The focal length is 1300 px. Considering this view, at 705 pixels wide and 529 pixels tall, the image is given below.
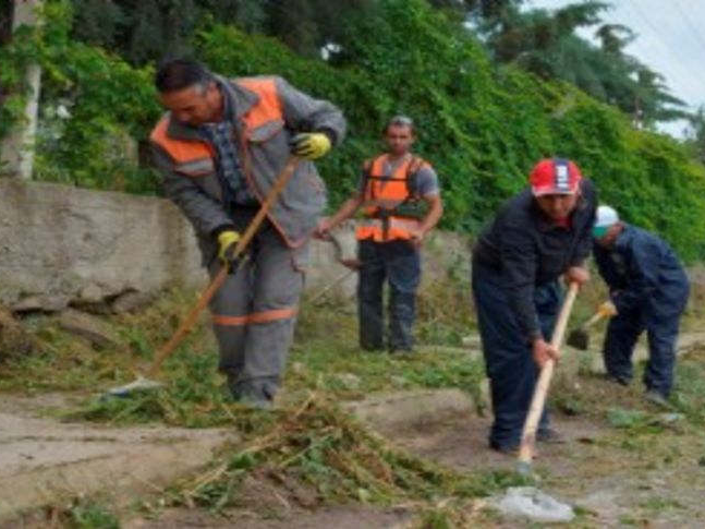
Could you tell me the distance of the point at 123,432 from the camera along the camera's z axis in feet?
17.4

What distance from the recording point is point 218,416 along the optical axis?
5.56 metres

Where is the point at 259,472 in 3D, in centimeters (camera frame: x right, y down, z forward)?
(-35, 78, 484)

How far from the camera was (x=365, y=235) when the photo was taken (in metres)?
8.87

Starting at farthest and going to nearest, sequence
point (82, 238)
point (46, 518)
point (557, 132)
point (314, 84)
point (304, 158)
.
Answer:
point (557, 132)
point (314, 84)
point (82, 238)
point (304, 158)
point (46, 518)

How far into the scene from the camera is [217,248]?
5.97m

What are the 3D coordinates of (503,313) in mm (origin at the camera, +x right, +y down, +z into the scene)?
(754, 244, 6484)

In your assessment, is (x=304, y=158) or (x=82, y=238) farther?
(x=82, y=238)

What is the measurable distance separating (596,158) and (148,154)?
989 cm

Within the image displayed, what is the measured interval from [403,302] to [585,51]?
25227 mm

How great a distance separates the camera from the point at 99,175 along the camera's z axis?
347 inches

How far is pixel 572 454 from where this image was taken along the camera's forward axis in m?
6.68

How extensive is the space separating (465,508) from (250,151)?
1.91 metres

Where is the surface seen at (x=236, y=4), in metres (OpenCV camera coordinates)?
(-0.93, -2.08, 10.38)

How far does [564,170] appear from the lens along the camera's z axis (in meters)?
6.08

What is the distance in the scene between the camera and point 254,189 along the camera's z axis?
229 inches

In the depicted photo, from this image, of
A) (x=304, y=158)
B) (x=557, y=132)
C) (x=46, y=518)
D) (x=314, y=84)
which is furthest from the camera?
(x=557, y=132)

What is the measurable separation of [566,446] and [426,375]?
132 cm

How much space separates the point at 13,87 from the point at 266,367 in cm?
321

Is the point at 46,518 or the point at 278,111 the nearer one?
the point at 46,518

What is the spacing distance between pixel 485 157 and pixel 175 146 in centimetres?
878

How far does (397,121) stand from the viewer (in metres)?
8.71
